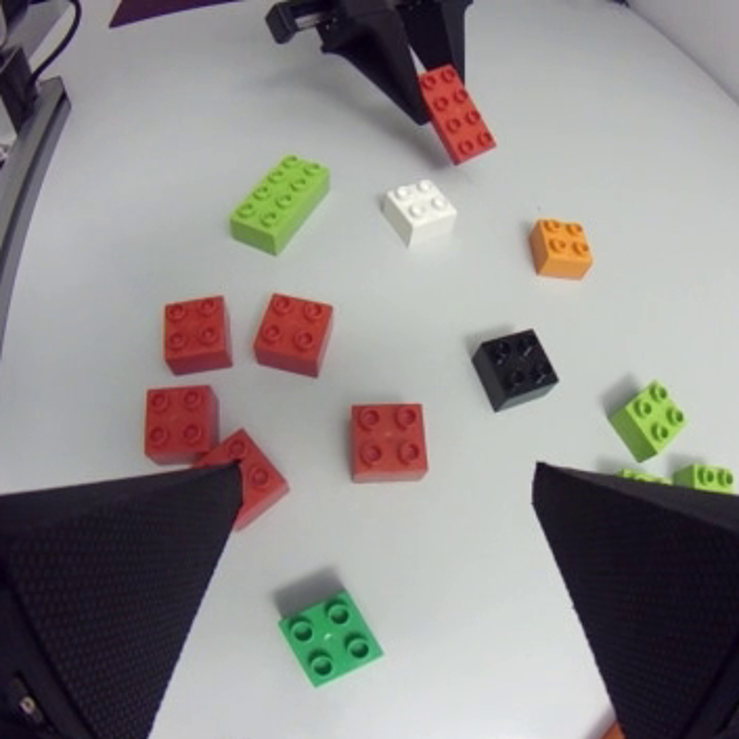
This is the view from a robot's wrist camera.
Can I get the width of the red brick located at 386,442 in cm? Reply in plain English.
In reality, the red brick located at 386,442 is 3.1 centimeters wide.
Estimate the camera's range to the dark green brick located at 333,633. Use cm. Reply in plain English.
Seen from the camera, the dark green brick located at 333,633 lies at a depth of 16.1 centimeters.
